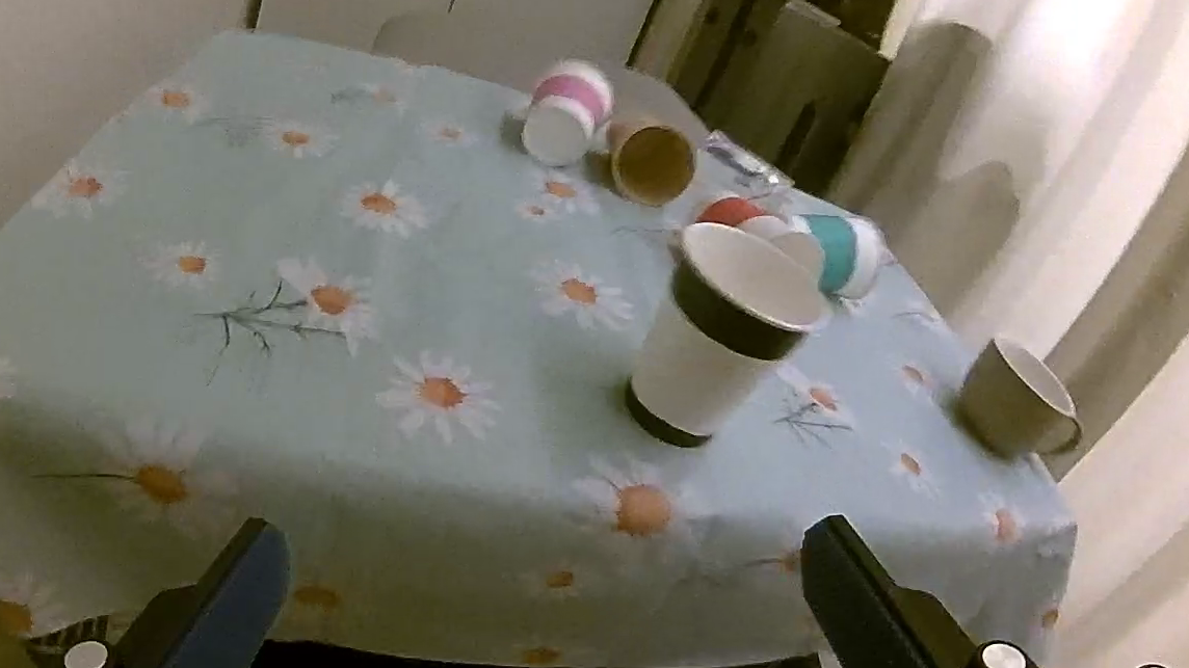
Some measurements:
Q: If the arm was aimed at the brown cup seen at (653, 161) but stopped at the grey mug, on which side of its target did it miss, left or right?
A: right
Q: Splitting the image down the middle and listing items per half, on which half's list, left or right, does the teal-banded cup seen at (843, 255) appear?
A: right
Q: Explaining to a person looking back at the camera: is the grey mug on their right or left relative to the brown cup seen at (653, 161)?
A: left
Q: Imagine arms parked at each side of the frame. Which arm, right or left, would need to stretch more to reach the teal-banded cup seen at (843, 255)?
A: left
